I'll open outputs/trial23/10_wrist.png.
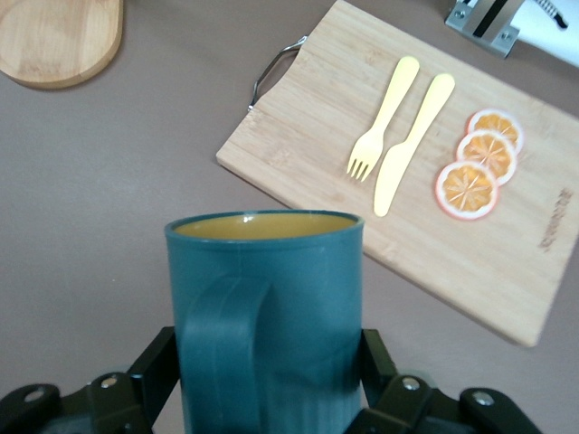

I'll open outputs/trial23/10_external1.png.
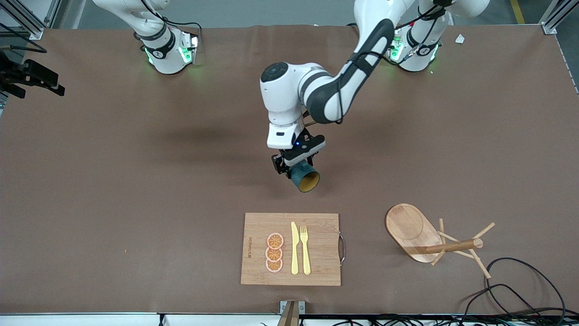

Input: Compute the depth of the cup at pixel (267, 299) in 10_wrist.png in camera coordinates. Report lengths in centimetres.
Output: 10.2 centimeters
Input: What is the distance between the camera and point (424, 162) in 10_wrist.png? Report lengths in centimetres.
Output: 33.8 centimeters
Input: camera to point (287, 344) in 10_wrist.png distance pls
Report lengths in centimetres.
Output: 10.5 centimeters
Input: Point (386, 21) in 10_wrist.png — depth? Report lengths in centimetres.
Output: 40.5 centimeters
